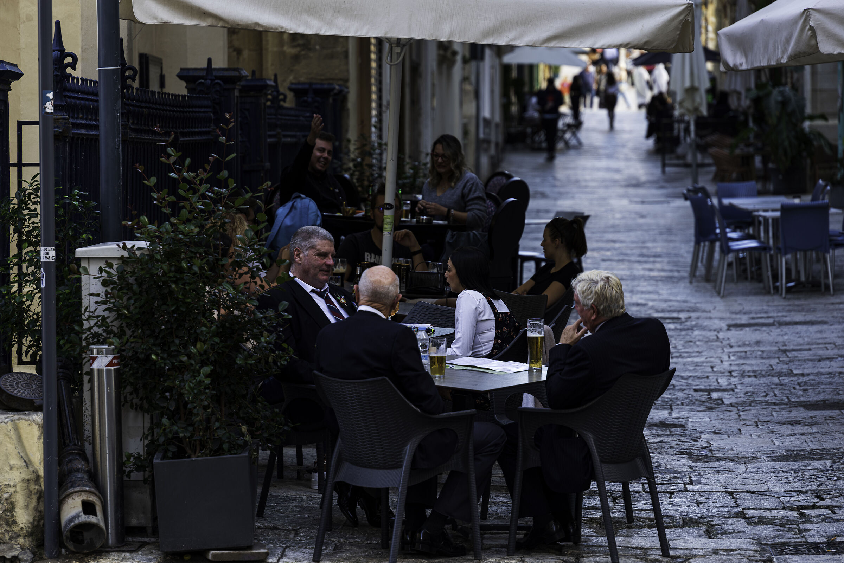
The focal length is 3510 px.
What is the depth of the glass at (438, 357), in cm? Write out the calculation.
Edges: (437, 337), (437, 376)
Real size ≈ 17.6 cm
Apparent size = 376 − 337 = 39 px
Depth = focal length × real size ÷ apparent size = 3510 × 17.6 ÷ 39 = 1584.0 cm
